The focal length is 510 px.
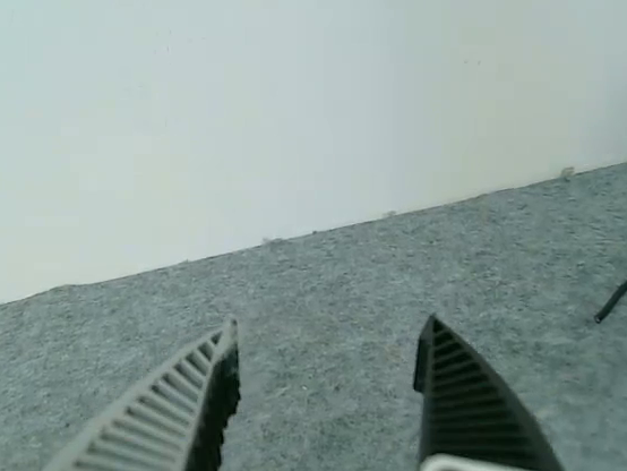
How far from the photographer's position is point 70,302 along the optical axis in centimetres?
40.4

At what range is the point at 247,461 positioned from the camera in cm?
25.6

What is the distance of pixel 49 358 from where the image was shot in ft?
1.127

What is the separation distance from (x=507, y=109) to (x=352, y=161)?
14.1cm

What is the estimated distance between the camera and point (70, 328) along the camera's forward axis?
1.220 feet

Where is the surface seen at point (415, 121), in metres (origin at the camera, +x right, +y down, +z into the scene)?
(0.085, -0.095, 0.431)

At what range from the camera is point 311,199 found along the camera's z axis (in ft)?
1.441

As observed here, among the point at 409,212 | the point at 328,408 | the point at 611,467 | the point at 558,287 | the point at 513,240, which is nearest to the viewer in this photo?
the point at 611,467

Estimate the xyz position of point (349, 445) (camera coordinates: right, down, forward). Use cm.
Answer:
(1.8, 10.7, 26.0)

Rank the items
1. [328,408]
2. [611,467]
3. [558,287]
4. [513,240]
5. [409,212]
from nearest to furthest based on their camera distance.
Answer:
1. [611,467]
2. [328,408]
3. [558,287]
4. [513,240]
5. [409,212]

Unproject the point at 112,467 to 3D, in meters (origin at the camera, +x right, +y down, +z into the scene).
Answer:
(-0.031, 0.036, 0.078)

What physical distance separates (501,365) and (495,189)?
0.739 ft

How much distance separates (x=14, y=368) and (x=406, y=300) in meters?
0.272

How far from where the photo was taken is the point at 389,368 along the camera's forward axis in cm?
30.3

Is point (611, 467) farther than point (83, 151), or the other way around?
point (83, 151)

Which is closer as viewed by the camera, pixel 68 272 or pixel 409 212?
pixel 68 272

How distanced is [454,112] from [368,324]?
0.674 feet

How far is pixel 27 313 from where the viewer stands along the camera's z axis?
1.307 feet

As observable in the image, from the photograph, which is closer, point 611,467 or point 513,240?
point 611,467

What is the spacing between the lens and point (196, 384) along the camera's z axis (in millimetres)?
99

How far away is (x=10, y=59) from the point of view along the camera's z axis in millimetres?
337

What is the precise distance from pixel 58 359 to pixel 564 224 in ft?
1.293

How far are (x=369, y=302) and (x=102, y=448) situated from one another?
286mm
